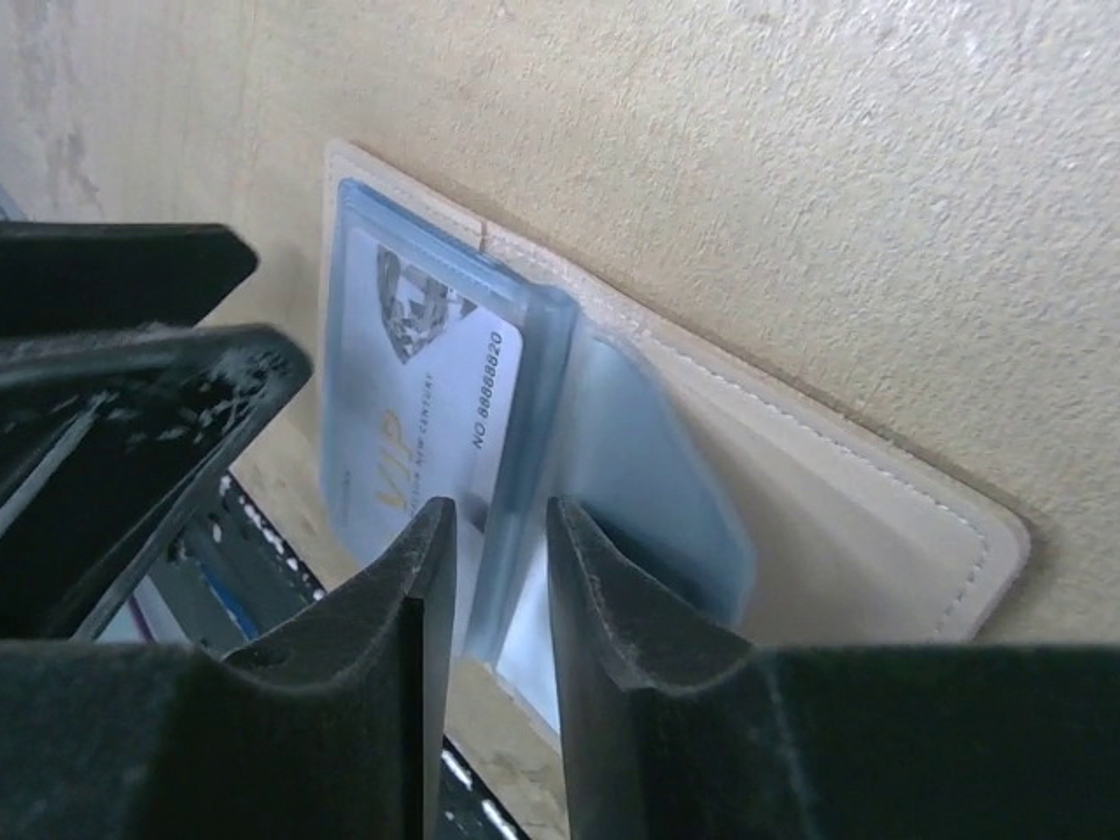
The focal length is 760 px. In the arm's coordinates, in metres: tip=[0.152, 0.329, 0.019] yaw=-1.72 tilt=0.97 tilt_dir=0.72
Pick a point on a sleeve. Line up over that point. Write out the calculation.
Sleeve: pixel (644, 475)
Where the gripper would land: (508, 507)
Gap right in the image ≈ 0.027 m
Gap up in the image ≈ 0.012 m
Image right, in the arm's axes = (cos(yaw), sin(yaw)) = (cos(-1.72), sin(-1.72)) = (-0.149, -0.989)
Image up, in the arm's axes = (-sin(yaw), cos(yaw)) = (0.989, -0.149)
Move = gap right × image right + gap up × image up = 0.027 × (-0.149, -0.989) + 0.012 × (0.989, -0.149) = (0.008, -0.028) m
New position = tip + move = (0.152, 0.329) + (0.008, -0.028) = (0.160, 0.301) m
Distance to move = √(0.008² + (-0.028)²) = 0.029 m
Lined up before moving (within 0.02 m)? 0.029 ≥ 0.02, so no
